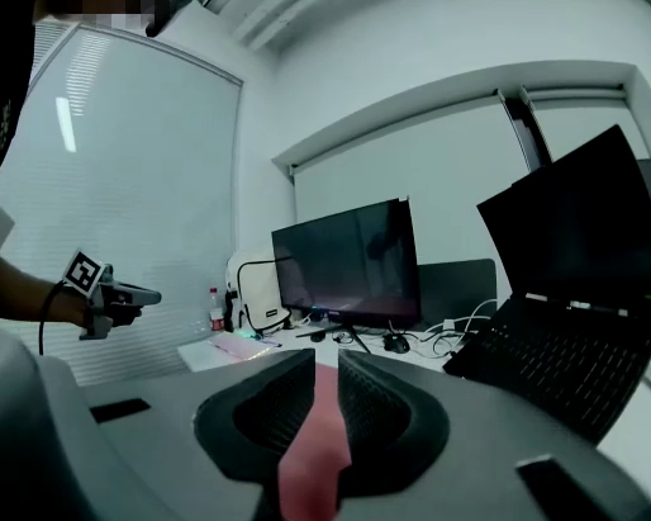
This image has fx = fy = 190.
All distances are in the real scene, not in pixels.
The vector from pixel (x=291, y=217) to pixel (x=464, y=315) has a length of 114.6 centimetres.
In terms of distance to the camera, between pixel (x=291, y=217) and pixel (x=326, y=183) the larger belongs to pixel (x=291, y=217).
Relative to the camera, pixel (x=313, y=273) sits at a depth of 74.3 centimetres.
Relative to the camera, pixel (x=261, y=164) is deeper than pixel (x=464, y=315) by 57.2 centimetres.
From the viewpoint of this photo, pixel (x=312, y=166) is 116.6 centimetres away.
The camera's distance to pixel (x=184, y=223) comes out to 76.0 centimetres.
